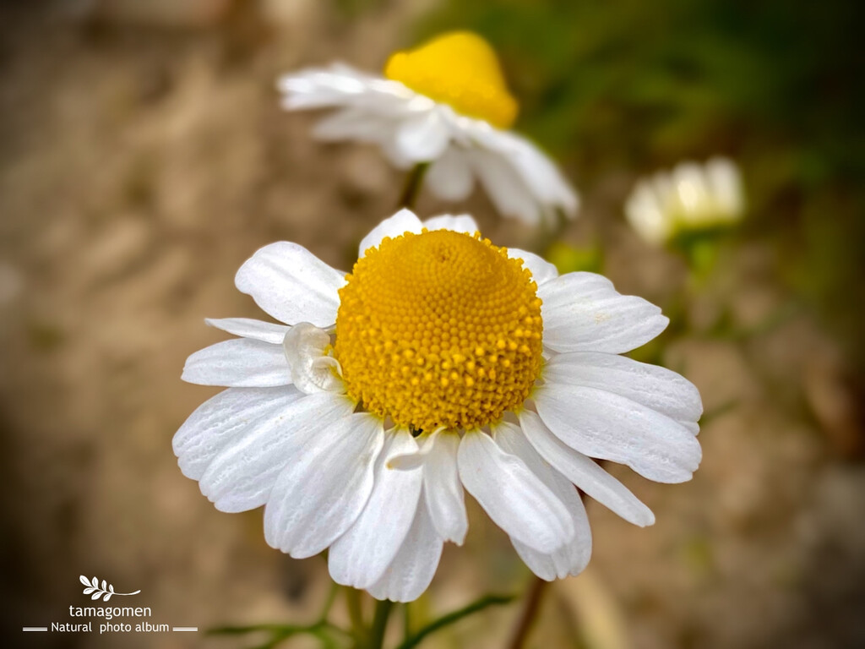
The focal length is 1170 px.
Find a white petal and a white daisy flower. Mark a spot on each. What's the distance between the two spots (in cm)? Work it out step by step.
White petal: pixel (618, 432), depth: about 4.7 cm
White daisy flower: pixel (433, 405), depth: about 4.7 cm
Offset in the image plane: about 0.7 cm
Depth offset = 4.7 - 4.7 = 0.0 cm
Distance = sqrt(offset in the image plane^2 + depth offset^2) = sqrt(0.7^2 + 0.0^2) = 0.7 cm
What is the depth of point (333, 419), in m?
0.05
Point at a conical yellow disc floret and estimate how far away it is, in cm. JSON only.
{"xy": [439, 330], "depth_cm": 4.7}
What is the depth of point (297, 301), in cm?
5.1
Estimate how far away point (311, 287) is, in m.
0.05
